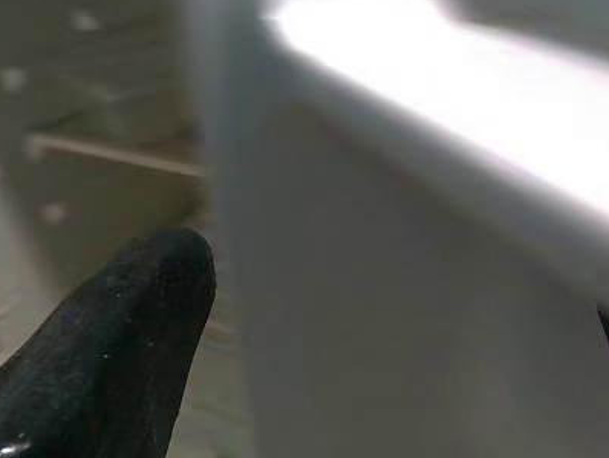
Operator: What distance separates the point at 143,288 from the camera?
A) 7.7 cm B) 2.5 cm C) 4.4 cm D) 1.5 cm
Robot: A
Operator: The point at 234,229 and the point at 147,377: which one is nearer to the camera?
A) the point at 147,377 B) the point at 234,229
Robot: A
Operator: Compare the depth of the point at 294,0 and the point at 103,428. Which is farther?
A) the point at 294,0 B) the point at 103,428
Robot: A
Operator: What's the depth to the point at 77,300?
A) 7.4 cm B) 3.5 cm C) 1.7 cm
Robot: A
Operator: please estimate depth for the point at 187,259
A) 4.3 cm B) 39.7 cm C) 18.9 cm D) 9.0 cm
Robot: D
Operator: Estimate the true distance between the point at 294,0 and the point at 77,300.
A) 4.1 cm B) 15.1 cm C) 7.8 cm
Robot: C
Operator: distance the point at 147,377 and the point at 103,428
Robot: 1.0 cm
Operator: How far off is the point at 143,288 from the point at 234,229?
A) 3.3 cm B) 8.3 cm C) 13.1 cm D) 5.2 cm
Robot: B
